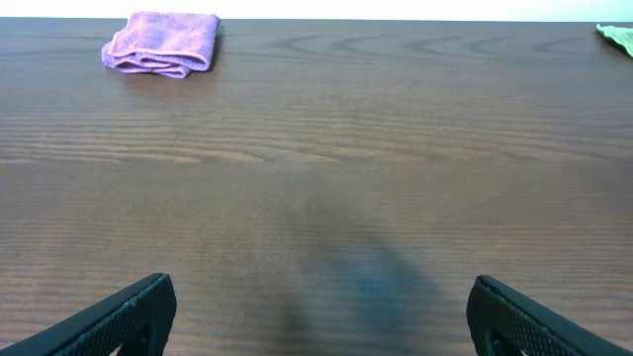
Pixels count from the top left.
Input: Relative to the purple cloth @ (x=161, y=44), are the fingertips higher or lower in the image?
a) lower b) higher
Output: a
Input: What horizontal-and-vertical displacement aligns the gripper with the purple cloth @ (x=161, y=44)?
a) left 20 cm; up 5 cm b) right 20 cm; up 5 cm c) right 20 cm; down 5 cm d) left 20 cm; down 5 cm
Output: a
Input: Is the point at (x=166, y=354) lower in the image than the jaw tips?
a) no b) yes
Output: b
